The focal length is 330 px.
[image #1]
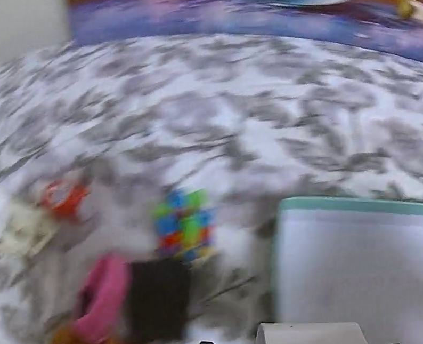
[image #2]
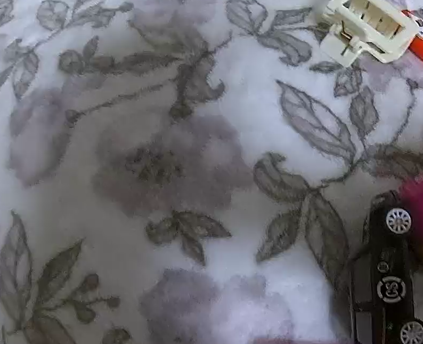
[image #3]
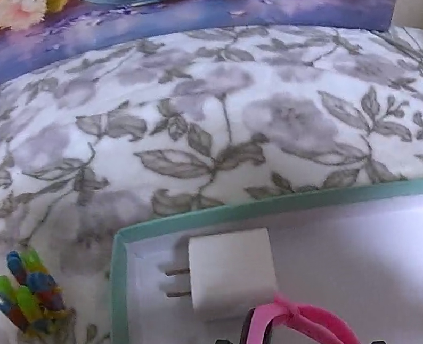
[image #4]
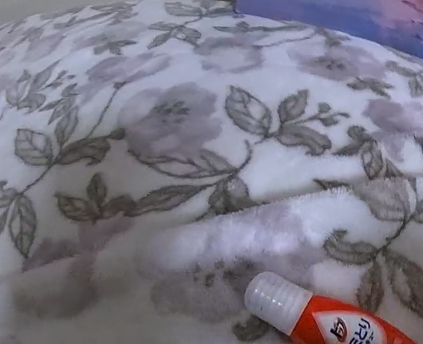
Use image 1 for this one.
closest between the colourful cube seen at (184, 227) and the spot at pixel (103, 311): the spot at pixel (103, 311)
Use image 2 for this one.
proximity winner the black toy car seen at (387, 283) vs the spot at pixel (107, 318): the black toy car seen at (387, 283)
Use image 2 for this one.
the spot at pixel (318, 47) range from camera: 18 centimeters
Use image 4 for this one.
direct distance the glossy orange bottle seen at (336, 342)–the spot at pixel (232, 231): 6 centimeters
